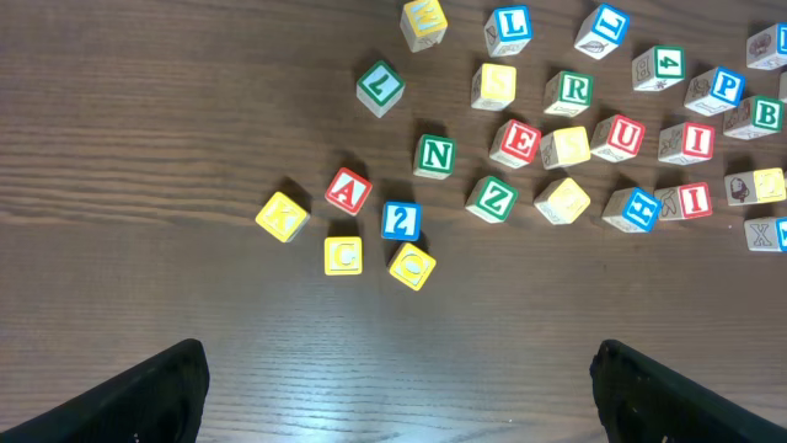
What forward distance along the gripper's axis separates the fingertips from the green-edged cube at [381, 85], in millimeters? Roughly is fine. Don't use digits.
two hundred seventy-seven millimetres
up or down in the picture so the gripper points at the green-edged cube at [381, 85]
up
Fingertips to the yellow-faced cube at [283, 217]: how far, in millimeters? Roughly is fine. Don't use digits.
two hundred forty-three millimetres
Which way must you shift to be aligned with the green-edged cube at [381, 85]: left or right?
left
